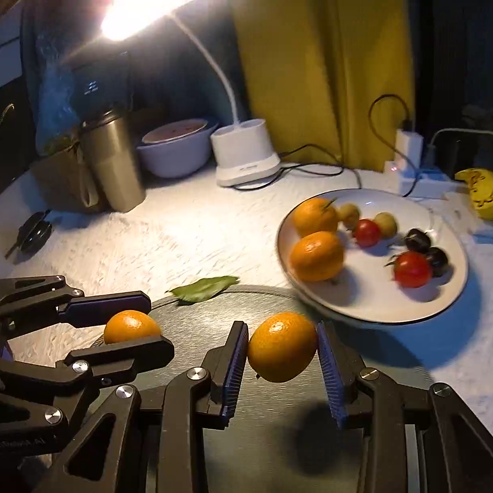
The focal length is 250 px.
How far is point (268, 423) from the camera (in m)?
0.130
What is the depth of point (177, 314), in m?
0.196
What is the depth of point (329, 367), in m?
0.088
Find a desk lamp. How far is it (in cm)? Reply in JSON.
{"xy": [245, 153], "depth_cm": 36.1}
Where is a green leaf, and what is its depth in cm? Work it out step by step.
Position in the image: (203, 288)
Edges: (176, 299), (238, 277)
Span in pixels = sqrt((238 - 176)**2 + (299 - 277)**2) = 66 px
Real span ~ 5.9 cm
Depth = focal length * real span / span in pixels = 250 * 5.9 / 66 = 22.3 cm
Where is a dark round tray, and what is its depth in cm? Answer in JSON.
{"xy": [269, 461], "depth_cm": 11.2}
